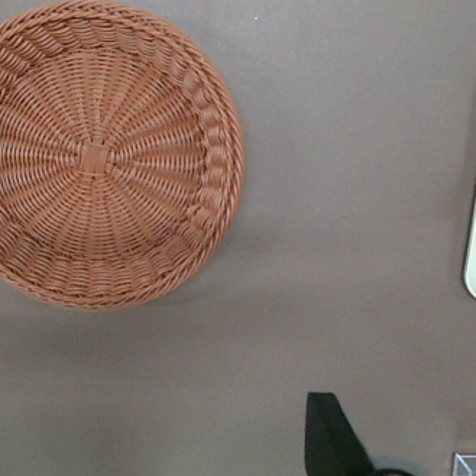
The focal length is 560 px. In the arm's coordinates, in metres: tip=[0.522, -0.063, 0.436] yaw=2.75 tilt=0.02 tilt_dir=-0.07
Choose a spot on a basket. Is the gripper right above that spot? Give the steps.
Basket: at (91, 149)
Where the gripper would land: (183, 201)
Gap right in the picture ≈ -0.091 m
Gap up in the picture ≈ 0.055 m
Picture right, in the arm's axes = (cos(yaw), sin(yaw)) = (cos(2.75), sin(2.75)) = (-0.924, 0.382)
Picture up, in the arm's axes = (-sin(yaw), cos(yaw)) = (-0.382, -0.924)
Move = gap right · picture right + gap up · picture up = -0.091 · (-0.924, 0.382) + 0.055 · (-0.382, -0.924) = (0.063, -0.086) m
New position = tip + move = (0.522, -0.063) + (0.063, -0.086) = (0.585, -0.149) m
Length of the move = √(0.063² + (-0.086)²) = 0.107 m
Lined up (within 0.02 m)? 0.107 ≥ 0.02, so no
